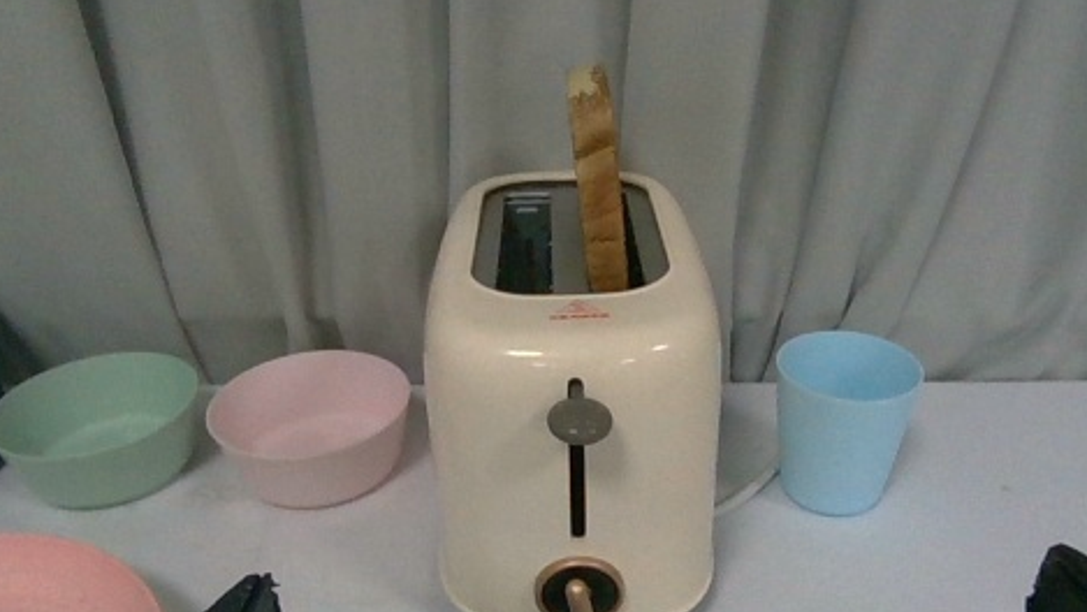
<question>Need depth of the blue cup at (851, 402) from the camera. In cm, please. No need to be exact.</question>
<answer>46 centimetres</answer>
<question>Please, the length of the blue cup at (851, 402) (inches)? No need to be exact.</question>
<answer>4 inches</answer>
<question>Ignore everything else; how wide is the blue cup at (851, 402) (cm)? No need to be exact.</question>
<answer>6 centimetres</answer>
